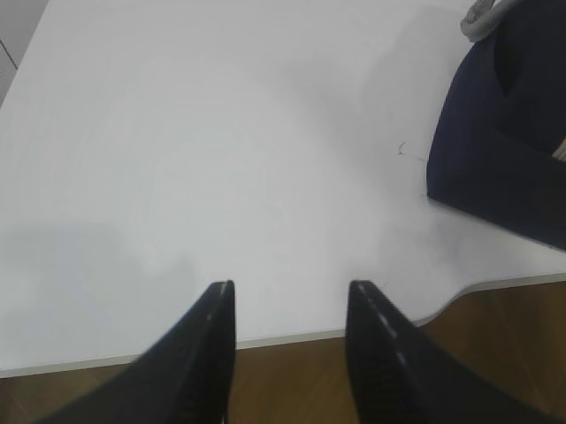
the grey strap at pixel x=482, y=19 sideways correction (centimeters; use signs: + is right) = 16.1
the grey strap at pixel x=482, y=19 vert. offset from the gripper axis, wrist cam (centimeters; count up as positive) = 8.0
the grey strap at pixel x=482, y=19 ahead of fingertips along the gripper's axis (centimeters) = 29.2
